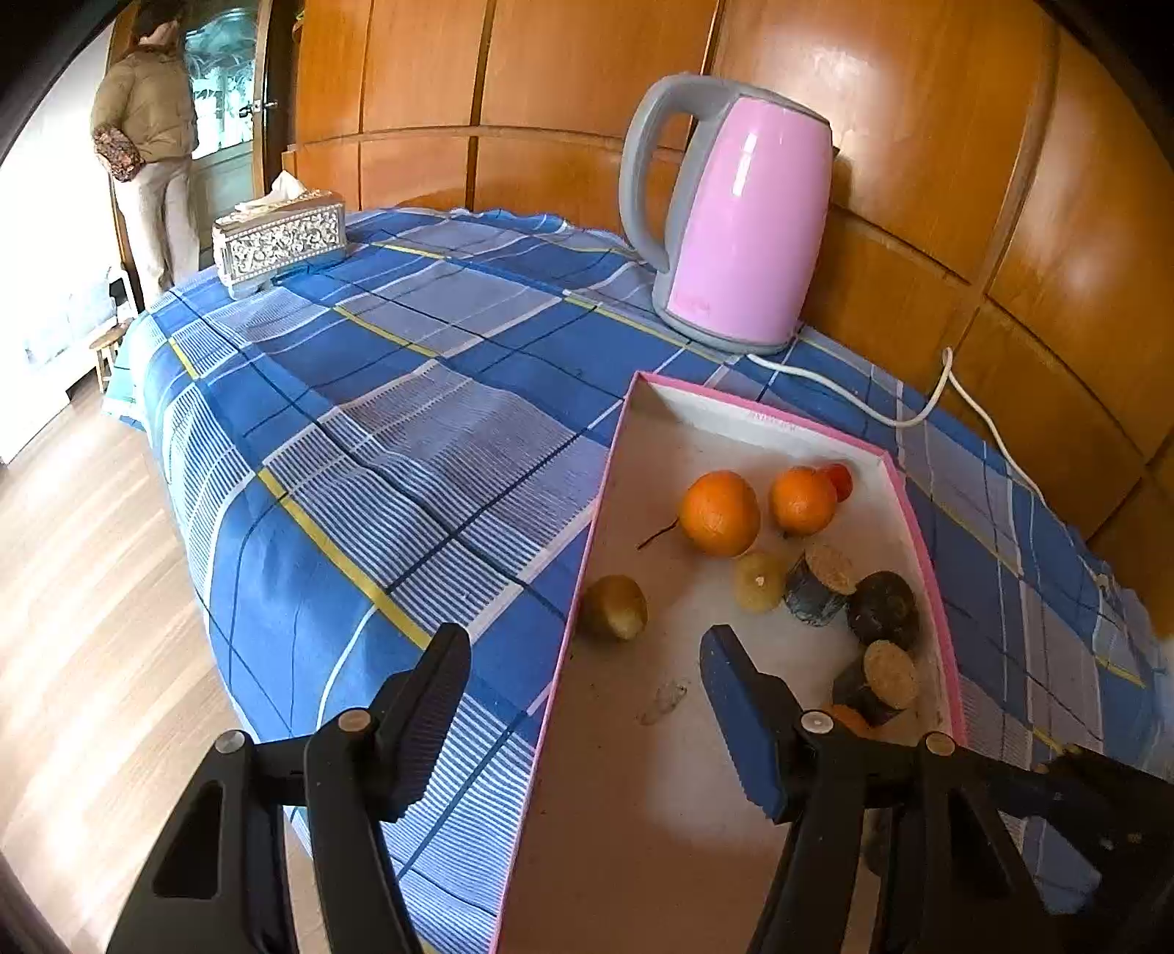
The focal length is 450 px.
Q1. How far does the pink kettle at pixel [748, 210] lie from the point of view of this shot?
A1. 28.2 centimetres.

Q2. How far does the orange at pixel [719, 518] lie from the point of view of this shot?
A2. 19.3 centimetres.

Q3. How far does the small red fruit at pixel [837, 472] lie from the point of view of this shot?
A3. 24.5 centimetres.

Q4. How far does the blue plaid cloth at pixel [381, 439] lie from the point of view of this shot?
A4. 24.4 centimetres.

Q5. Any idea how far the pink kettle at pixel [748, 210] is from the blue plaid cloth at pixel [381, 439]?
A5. 31.9 centimetres.

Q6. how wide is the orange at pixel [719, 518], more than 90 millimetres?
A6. Nope.

